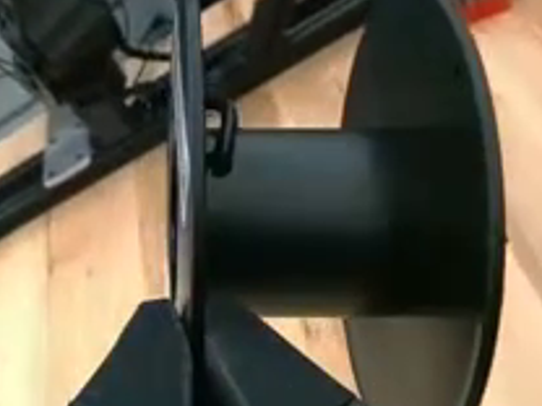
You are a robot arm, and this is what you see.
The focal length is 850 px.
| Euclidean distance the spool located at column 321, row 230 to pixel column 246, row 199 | 11mm |
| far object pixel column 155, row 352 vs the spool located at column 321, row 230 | the spool located at column 321, row 230 |
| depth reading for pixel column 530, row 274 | 458mm |
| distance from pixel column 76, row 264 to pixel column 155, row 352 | 589mm |
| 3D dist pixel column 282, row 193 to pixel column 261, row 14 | 577mm |
